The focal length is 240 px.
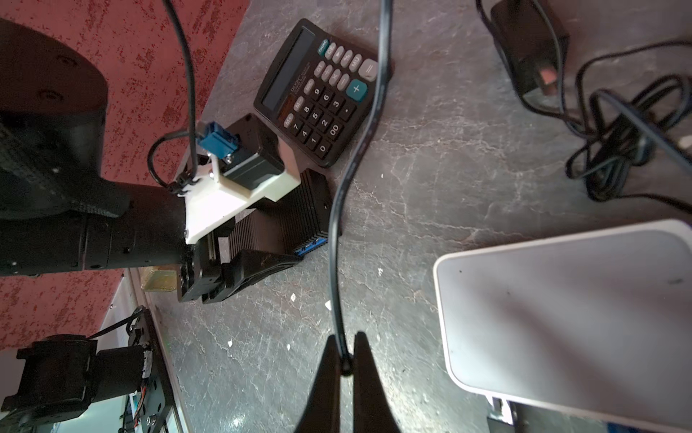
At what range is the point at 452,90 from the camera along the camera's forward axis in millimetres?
203

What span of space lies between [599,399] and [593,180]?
0.103 meters

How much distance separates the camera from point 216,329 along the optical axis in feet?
1.047

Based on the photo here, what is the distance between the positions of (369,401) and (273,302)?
9.05 inches

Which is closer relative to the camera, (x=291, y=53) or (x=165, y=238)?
(x=165, y=238)

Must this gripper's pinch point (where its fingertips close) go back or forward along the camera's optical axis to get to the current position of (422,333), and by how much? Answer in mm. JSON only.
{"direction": "forward", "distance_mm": 79}

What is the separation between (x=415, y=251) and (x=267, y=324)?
18.1 cm

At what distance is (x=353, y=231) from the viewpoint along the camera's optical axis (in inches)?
9.01

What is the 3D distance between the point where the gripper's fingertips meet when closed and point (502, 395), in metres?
0.092

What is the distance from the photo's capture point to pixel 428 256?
0.602ft

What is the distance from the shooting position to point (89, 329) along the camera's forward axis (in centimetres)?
59.5

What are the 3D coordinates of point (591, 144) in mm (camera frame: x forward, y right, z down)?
(142, 146, -36)

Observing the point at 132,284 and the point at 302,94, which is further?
the point at 132,284

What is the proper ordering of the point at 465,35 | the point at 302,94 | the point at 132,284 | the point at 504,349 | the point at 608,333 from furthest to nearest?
the point at 132,284 > the point at 302,94 > the point at 465,35 > the point at 504,349 > the point at 608,333

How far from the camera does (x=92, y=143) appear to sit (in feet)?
0.399

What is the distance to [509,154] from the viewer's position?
167 mm

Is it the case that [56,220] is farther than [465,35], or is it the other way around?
[465,35]

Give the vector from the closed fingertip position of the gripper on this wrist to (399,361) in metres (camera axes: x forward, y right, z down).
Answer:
(0.083, 0.043, 0.053)

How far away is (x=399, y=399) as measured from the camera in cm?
17.2

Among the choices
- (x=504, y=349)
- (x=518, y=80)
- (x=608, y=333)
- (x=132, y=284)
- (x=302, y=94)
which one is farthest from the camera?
(x=132, y=284)

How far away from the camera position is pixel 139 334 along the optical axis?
43.3 centimetres

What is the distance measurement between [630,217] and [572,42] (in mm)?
112

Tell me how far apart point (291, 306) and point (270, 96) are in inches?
9.38

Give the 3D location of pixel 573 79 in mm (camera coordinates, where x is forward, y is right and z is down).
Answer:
(155, 149, -78)

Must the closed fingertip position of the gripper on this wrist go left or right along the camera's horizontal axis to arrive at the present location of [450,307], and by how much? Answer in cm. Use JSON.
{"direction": "right", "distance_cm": 6.6}

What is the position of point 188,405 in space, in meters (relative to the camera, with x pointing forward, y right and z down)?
(0.316, -0.200, 0.239)

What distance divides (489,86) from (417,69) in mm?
70
